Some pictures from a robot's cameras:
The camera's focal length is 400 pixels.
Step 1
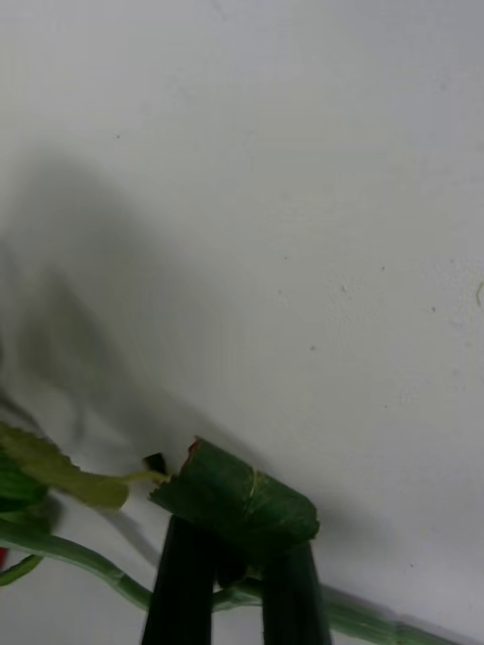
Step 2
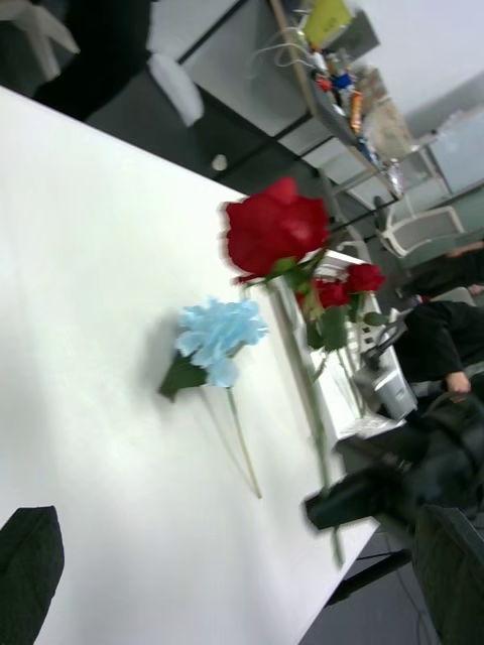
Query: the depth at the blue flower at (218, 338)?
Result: Around 454 mm
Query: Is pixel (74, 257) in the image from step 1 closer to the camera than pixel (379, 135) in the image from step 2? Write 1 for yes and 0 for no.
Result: 1
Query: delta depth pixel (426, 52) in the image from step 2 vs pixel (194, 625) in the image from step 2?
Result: Around 2135 mm
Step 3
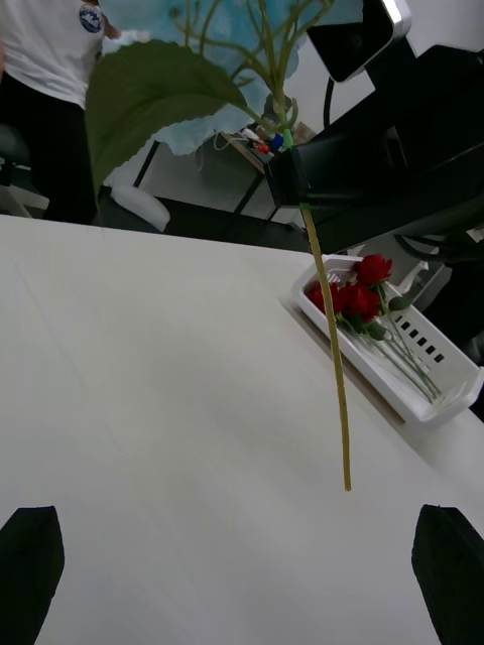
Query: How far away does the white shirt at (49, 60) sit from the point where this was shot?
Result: Around 1181 mm
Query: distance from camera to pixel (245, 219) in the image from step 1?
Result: Around 90 mm
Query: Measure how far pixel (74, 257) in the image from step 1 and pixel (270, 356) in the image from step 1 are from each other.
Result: Around 54 mm
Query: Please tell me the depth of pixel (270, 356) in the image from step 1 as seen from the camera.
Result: Around 95 mm
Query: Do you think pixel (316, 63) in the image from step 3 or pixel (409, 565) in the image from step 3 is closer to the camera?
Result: Pixel (409, 565) in the image from step 3
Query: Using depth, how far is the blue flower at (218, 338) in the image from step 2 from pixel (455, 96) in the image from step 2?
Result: Around 3538 mm
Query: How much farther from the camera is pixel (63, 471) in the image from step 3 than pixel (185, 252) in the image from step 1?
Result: 219 mm
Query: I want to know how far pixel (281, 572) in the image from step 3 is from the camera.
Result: Around 355 mm
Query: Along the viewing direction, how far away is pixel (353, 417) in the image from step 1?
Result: Around 95 mm
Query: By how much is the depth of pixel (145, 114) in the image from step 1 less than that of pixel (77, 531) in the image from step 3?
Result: 198 mm
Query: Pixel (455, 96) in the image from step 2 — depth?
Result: Around 3014 mm
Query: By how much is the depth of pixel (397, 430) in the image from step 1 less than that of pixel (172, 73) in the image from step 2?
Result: 2005 mm
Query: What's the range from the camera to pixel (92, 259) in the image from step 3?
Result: Around 540 mm
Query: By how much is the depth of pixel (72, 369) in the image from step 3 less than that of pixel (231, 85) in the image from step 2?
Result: 2070 mm
